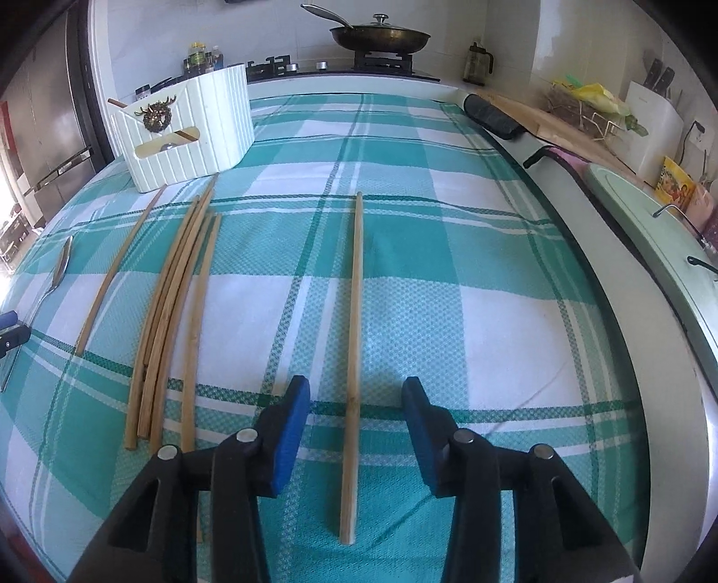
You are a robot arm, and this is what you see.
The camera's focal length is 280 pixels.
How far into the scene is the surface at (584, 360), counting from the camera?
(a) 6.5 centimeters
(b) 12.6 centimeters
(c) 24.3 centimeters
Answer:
(b) 12.6 centimeters
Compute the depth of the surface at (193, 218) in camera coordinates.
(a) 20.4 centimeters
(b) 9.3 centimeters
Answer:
(a) 20.4 centimeters
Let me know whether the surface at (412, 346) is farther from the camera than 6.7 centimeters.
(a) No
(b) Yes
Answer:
(b) Yes
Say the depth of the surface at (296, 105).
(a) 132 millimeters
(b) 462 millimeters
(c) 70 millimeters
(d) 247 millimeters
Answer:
(b) 462 millimeters
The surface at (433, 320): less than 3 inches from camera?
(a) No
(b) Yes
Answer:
(a) No
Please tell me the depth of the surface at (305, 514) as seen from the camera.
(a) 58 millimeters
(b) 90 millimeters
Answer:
(b) 90 millimeters
